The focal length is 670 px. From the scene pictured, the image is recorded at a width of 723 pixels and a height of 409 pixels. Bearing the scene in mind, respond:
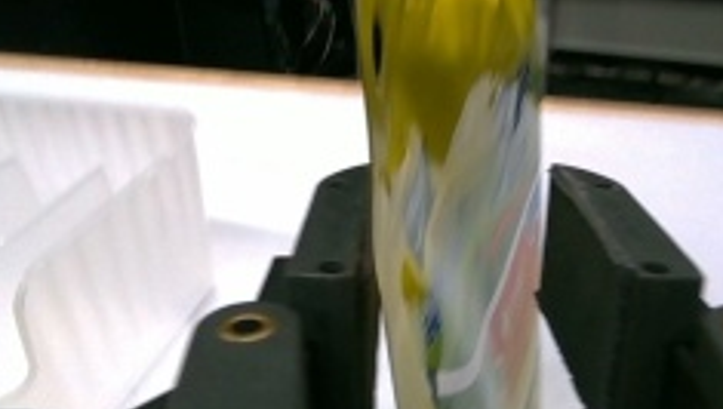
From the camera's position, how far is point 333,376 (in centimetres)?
7.8

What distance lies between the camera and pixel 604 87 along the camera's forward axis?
1984 mm

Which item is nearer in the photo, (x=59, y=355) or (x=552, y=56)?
(x=59, y=355)

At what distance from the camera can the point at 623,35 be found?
5.330ft

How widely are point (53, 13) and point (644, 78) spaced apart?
164.3cm

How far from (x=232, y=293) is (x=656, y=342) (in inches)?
11.10

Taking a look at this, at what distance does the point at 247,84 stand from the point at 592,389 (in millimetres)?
503

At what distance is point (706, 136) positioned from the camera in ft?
1.401

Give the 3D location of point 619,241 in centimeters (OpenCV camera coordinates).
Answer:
(3.2, 0.4, 8.0)

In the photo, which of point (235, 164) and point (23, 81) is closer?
point (235, 164)

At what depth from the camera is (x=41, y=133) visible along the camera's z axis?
339 mm

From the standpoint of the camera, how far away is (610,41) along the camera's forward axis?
1.642 meters

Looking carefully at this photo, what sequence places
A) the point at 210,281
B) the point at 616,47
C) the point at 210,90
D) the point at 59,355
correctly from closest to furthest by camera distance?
the point at 59,355
the point at 210,281
the point at 210,90
the point at 616,47

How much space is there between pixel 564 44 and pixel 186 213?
61.77 inches

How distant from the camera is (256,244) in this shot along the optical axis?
37.0 centimetres

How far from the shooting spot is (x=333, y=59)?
2095 mm

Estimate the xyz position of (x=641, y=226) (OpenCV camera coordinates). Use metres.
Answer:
(0.036, 0.003, 0.084)

